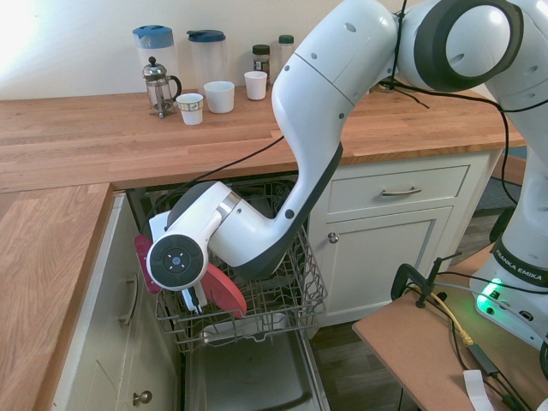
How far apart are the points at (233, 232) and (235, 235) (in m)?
0.005
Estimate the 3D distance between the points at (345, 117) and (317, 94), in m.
0.05
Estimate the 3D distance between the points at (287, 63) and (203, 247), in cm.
26.2
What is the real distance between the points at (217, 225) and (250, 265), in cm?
7.8
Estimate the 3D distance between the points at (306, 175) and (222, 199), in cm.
13.5
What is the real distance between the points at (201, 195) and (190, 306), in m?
0.23
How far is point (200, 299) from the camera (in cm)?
61.1
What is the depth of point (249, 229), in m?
0.51
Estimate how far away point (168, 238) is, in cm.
44.4
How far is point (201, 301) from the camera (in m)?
0.61
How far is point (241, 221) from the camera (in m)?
0.50
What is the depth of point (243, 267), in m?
0.51
